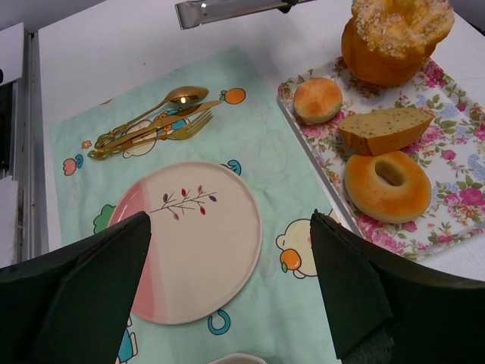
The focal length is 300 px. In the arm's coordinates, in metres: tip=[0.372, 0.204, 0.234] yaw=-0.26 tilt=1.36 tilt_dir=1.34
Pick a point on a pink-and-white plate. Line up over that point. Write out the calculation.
Pink-and-white plate: at (193, 239)
Going straight down, the gripper lands at: (266, 285)
Error right in the picture ≈ -0.089 m
Error up in the picture ≈ 0.058 m
Picture right, in the arm's axes = (cos(yaw), sin(yaw)) = (cos(-0.26), sin(-0.26)) = (0.966, -0.257)
Picture up, in the arm's axes = (-sin(yaw), cos(yaw)) = (0.257, 0.966)
Move = error right × picture right + error up × picture up = -0.089 × (0.966, -0.257) + 0.058 × (0.257, 0.966) = (-0.071, 0.079) m
New position = tip + move = (0.372, 0.204) + (-0.071, 0.079) = (0.301, 0.283) m
Distance to move = √((-0.071)² + 0.079²) = 0.106 m
Already lined up (within 0.02 m)? 0.106 ≥ 0.02, so no
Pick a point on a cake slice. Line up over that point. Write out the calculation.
Cake slice: at (385, 129)
Going straight down, the gripper lands at: (266, 285)
Error right in the picture ≈ 0.145 m
Error up in the picture ≈ 0.158 m
Picture right, in the arm's axes = (cos(yaw), sin(yaw)) = (cos(-0.26), sin(-0.26)) = (0.966, -0.257)
Picture up, in the arm's axes = (-sin(yaw), cos(yaw)) = (0.257, 0.966)
Move = error right × picture right + error up × picture up = 0.145 × (0.966, -0.257) + 0.158 × (0.257, 0.966) = (0.181, 0.115) m
New position = tip + move = (0.372, 0.204) + (0.181, 0.115) = (0.553, 0.319) m
Distance to move = √(0.181² + 0.115²) = 0.214 m
Already lined up (within 0.02 m)? 0.214 ≥ 0.02, so no
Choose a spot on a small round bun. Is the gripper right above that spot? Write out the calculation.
Small round bun: at (317, 100)
Going straight down, the gripper lands at: (266, 285)
Error right in the picture ≈ 0.078 m
Error up in the picture ≈ 0.226 m
Picture right, in the arm's axes = (cos(yaw), sin(yaw)) = (cos(-0.26), sin(-0.26)) = (0.966, -0.257)
Picture up, in the arm's axes = (-sin(yaw), cos(yaw)) = (0.257, 0.966)
Move = error right × picture right + error up × picture up = 0.078 × (0.966, -0.257) + 0.226 × (0.257, 0.966) = (0.133, 0.198) m
New position = tip + move = (0.372, 0.204) + (0.133, 0.198) = (0.505, 0.402) m
Distance to move = √(0.133² + 0.198²) = 0.239 m
Lined up (within 0.02 m)? 0.239 ≥ 0.02, so no
